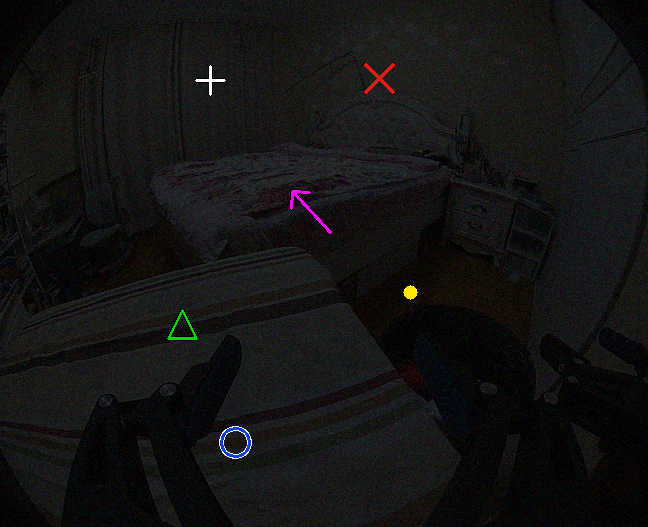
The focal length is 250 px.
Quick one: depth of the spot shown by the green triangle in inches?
11.3 inches
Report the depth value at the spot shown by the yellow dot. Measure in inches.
53.9 inches
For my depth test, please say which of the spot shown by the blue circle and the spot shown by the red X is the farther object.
The spot shown by the red X
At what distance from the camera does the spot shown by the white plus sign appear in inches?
77.6 inches
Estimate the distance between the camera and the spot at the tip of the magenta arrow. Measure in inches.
31.9 inches
